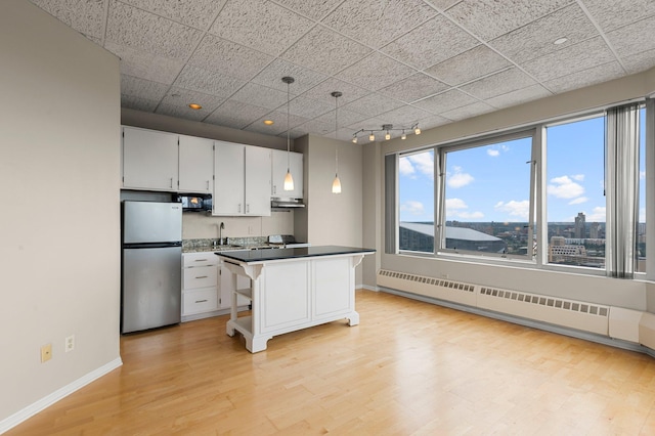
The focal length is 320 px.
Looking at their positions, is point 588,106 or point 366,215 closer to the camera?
point 588,106

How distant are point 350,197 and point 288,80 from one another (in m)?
3.14

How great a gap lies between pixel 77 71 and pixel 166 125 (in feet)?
7.00

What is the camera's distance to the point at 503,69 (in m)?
3.21

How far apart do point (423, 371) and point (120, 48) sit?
389cm

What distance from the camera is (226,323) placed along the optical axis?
13.5ft

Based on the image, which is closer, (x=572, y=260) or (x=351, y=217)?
(x=572, y=260)

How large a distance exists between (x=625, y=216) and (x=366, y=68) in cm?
315

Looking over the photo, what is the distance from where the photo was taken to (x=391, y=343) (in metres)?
3.53

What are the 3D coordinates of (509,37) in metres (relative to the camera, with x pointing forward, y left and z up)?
(2.65, -1.49, 1.48)

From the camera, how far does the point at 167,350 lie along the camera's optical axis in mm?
3346

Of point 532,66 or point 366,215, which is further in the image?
point 366,215

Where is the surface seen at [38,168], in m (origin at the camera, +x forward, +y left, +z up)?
(2.31, 2.06, 0.35)

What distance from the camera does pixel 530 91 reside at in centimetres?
376

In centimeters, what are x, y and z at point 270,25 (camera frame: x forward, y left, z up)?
(250, 44, 149)

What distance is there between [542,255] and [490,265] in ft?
2.11

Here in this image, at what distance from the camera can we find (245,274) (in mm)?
3330

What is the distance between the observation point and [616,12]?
2.32m

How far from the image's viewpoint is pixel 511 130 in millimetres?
4473

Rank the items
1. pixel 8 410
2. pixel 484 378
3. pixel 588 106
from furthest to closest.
pixel 588 106 > pixel 484 378 > pixel 8 410

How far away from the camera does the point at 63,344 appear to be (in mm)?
2498

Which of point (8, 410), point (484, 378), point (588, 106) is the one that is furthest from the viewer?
point (588, 106)

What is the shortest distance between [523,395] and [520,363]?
0.63 m
